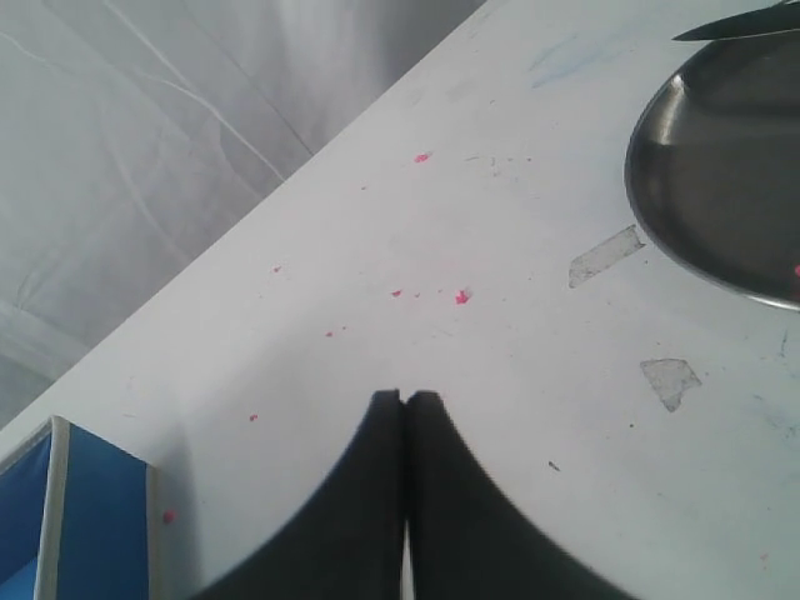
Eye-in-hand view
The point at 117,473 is 36 mm above the table.
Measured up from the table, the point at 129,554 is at 25 mm.
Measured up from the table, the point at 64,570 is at 76 mm.
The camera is 295 mm above the table.
